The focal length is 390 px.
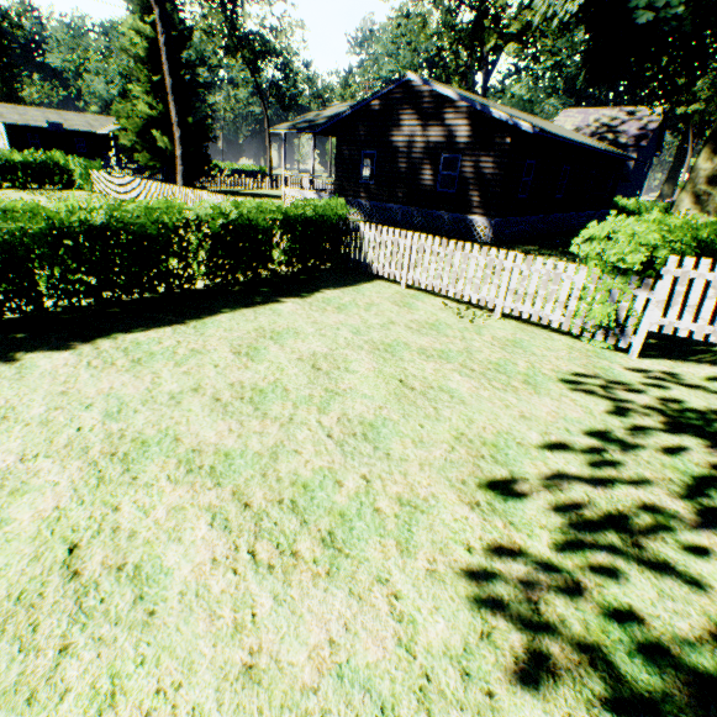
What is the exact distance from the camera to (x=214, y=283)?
9.16 metres

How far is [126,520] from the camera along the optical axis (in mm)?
3197

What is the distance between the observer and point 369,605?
277cm

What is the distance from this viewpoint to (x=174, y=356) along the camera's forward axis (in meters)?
5.77

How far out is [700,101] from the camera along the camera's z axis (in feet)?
206

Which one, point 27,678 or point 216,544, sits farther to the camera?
point 216,544

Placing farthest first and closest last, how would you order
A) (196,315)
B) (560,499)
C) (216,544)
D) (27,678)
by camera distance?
1. (196,315)
2. (560,499)
3. (216,544)
4. (27,678)

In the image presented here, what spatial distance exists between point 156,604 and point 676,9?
21446mm

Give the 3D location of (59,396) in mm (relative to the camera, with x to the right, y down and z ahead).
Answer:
(-3548, 449, 4621)

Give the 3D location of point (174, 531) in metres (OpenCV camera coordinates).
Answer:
(-1.46, 1.37, 3.15)

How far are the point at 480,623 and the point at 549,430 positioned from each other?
9.05 feet

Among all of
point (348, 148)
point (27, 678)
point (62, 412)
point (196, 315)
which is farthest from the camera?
point (348, 148)

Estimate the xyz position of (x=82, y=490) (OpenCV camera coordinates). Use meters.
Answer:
(-2.41, 1.15, 3.42)

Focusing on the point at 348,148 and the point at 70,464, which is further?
the point at 348,148

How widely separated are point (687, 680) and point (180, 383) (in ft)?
17.4

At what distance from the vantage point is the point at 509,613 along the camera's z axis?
2.81 metres

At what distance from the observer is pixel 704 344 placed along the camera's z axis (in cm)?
752

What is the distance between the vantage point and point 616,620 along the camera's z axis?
2.85 meters

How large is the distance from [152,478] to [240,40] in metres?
59.0

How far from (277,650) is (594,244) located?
757cm

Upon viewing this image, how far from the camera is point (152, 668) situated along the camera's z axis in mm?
2327

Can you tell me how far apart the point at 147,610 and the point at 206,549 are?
1.69 ft

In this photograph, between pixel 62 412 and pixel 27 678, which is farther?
pixel 62 412
